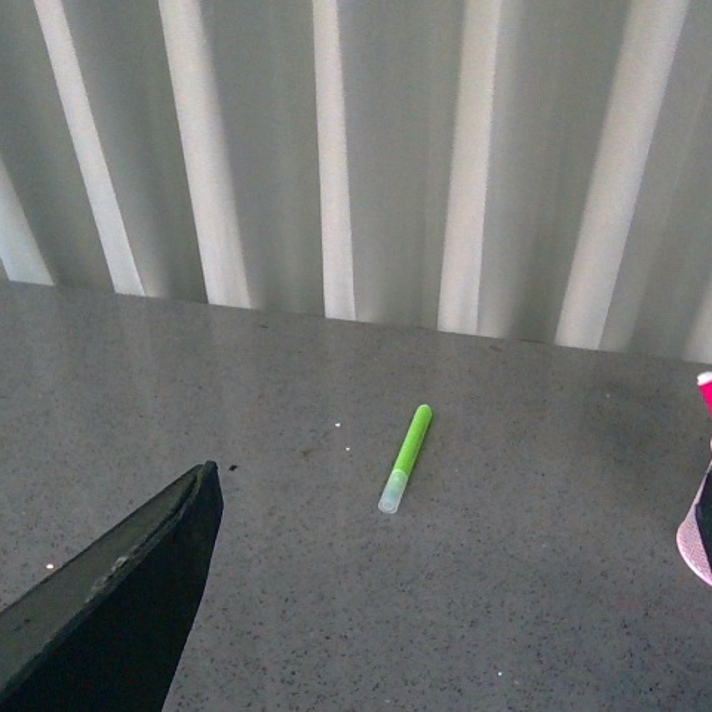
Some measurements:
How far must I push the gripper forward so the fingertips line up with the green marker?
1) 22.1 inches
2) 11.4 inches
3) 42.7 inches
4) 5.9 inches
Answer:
2)
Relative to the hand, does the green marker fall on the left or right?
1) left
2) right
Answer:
1)
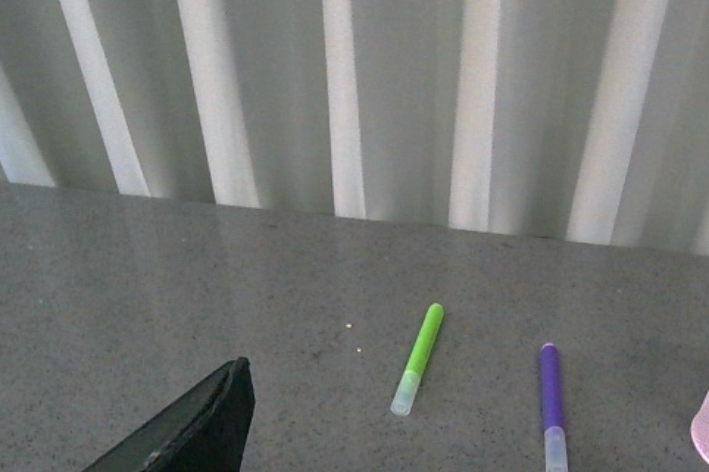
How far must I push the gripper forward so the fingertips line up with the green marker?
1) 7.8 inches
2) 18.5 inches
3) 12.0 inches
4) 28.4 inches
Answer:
3)
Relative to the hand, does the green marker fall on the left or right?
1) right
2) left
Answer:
2)
